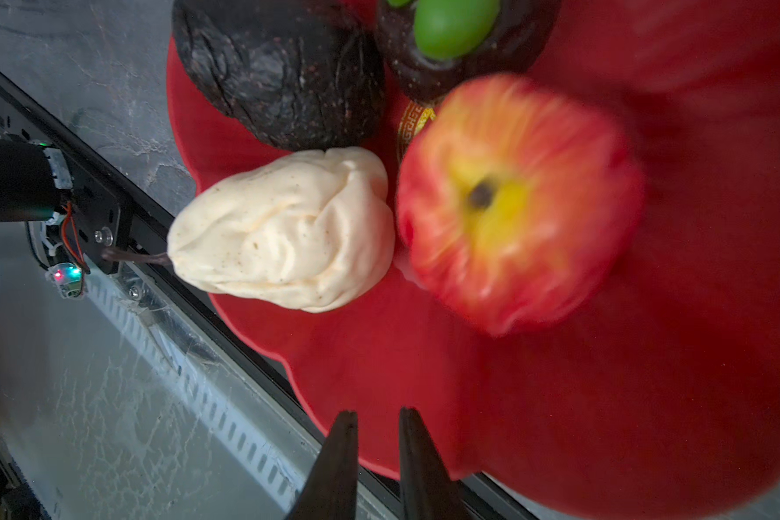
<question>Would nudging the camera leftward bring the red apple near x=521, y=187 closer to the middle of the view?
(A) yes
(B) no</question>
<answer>B</answer>
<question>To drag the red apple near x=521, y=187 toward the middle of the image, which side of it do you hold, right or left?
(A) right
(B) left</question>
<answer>B</answer>
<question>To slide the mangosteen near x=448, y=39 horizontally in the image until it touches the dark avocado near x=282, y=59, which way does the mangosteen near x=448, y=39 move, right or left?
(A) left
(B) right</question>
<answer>A</answer>
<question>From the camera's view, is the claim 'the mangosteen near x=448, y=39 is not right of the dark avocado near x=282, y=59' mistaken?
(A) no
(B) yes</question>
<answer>B</answer>
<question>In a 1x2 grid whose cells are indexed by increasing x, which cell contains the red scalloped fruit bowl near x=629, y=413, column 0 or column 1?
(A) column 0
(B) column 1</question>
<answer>B</answer>
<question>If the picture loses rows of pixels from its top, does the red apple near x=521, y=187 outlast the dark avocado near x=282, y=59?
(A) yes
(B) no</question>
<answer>A</answer>
